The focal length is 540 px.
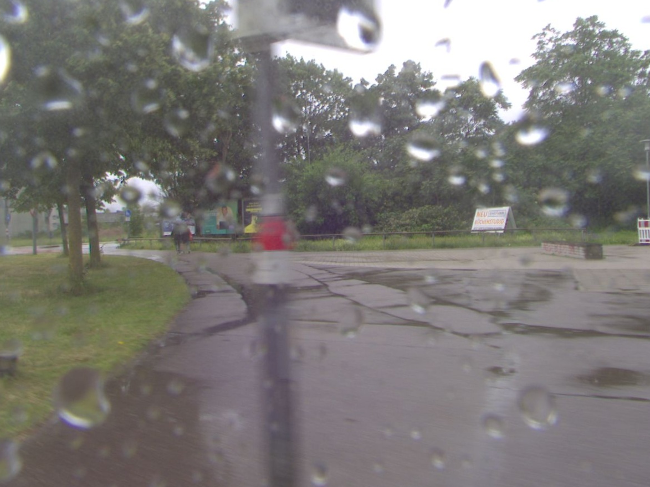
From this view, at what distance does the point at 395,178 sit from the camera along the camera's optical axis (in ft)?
135

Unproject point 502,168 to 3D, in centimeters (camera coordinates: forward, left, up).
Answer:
(3840, -1250, 507)

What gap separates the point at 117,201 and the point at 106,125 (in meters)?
13.1

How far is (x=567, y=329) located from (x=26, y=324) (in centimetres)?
795

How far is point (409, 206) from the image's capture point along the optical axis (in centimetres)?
4000

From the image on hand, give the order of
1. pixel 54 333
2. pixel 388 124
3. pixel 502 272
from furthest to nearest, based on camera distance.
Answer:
pixel 388 124
pixel 502 272
pixel 54 333

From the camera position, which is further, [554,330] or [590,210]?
[590,210]

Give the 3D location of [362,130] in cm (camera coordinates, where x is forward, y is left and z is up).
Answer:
(4759, -324, 952)

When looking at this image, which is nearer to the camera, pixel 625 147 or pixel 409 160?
pixel 625 147

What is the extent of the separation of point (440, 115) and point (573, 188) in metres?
10.9

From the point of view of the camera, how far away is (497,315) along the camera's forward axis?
7.84m

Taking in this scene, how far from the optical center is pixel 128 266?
20.8 metres

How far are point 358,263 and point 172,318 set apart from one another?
10816 mm

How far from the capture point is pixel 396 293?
10529mm

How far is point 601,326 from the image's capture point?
6960mm

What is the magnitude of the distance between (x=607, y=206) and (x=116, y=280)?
36.4 meters

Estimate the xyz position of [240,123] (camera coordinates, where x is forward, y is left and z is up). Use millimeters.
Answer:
(43729, 6838, 9393)

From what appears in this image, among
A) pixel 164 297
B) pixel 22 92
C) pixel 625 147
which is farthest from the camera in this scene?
pixel 625 147

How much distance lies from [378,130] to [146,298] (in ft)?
138

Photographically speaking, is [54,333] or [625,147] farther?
[625,147]

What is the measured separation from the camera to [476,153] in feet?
124

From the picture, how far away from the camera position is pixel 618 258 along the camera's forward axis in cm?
1731

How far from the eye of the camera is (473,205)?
127 ft
